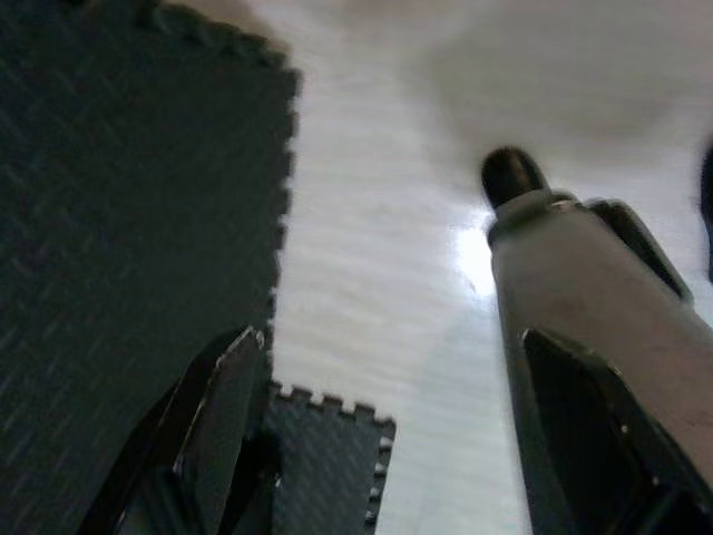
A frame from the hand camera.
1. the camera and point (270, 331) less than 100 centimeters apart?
yep
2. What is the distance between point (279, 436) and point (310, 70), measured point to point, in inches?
about 21.8 inches
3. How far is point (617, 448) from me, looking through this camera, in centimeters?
about 7.3 centimeters
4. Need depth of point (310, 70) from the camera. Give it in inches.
about 21.9 inches
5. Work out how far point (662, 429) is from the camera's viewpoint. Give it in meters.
about 0.075 meters
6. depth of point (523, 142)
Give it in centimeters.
about 55.2 centimeters
